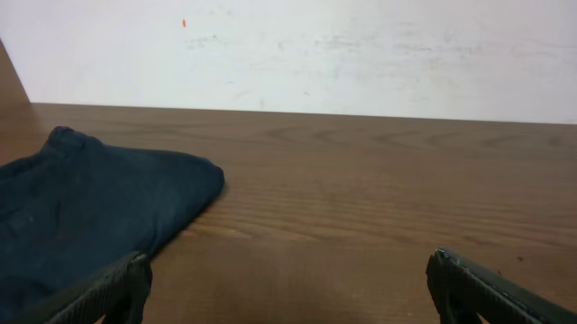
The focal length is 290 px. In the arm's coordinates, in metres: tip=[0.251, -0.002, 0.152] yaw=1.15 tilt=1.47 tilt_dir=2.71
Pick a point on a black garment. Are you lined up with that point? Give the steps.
Black garment: at (99, 199)
Going straight down, the gripper lands: below the picture
Gap right in the picture ≈ -0.190 m
Gap up in the picture ≈ 0.173 m
Picture right, in the arm's axes = (cos(yaw), sin(yaw)) = (cos(1.15), sin(1.15)) = (0.408, 0.913)
Picture up, in the arm's axes = (-sin(yaw), cos(yaw)) = (-0.913, 0.408)
Move = gap right · picture right + gap up · picture up = -0.190 · (0.408, 0.913) + 0.173 · (-0.913, 0.408) = (-0.235, -0.103) m
New position = tip + move = (0.251, -0.002) + (-0.235, -0.103) = (0.016, -0.105) m
Length of the move = √((-0.235)² + (-0.103)²) = 0.257 m
Lined up (within 0.02 m)? 0.257 ≥ 0.02, so no
